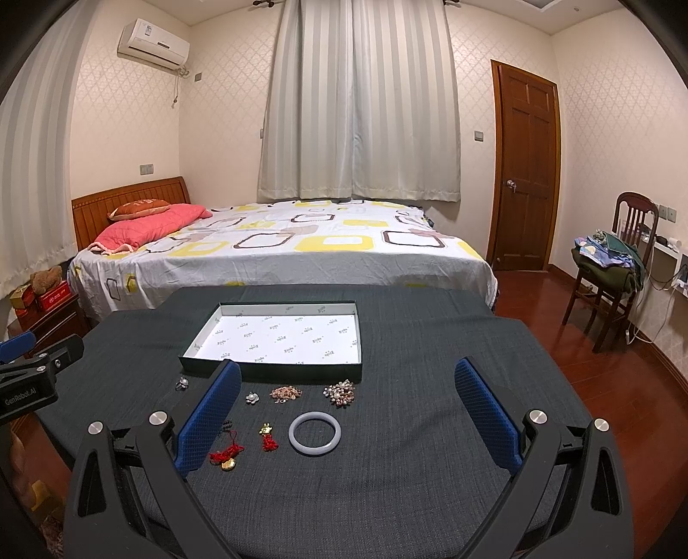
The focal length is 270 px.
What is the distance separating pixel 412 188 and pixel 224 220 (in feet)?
4.621

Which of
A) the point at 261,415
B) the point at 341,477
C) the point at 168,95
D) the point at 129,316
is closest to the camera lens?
the point at 341,477

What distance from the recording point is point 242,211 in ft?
5.971

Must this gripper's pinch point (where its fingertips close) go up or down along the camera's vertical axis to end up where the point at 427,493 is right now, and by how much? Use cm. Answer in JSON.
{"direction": "down", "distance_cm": 19.7}

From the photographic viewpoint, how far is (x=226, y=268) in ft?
2.681

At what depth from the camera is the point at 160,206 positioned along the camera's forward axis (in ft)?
4.524

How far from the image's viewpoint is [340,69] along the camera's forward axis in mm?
1557

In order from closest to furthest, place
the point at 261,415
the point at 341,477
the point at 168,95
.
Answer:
the point at 341,477, the point at 261,415, the point at 168,95

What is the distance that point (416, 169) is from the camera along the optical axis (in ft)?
6.123

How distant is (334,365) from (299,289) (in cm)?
39.7

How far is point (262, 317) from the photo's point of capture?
0.585 metres

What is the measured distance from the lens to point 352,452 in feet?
0.937

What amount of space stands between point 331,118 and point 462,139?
3.577 ft

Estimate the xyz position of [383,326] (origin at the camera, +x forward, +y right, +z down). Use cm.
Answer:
(54.9, 7.4, 8.1)

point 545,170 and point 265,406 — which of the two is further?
point 545,170

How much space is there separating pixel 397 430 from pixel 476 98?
97.46 inches

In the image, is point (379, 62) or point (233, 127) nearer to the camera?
point (379, 62)

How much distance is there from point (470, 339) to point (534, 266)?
8.023 feet

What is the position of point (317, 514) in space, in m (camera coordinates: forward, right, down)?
(0.206, -0.033, 0.245)

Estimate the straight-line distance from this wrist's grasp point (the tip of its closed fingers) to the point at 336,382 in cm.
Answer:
29.9

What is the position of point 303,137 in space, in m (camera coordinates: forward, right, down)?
(1.810, -0.351, -1.183)

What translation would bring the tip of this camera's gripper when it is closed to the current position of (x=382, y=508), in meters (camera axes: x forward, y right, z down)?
(0.082, 0.036, 0.204)

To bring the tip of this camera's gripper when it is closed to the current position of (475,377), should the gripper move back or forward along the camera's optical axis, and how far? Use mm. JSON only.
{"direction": "back", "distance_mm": 40}

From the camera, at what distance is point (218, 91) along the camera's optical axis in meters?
1.687

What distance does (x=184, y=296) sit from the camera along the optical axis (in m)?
0.727

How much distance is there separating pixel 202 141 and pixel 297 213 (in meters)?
1.407

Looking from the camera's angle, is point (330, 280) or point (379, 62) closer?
point (330, 280)
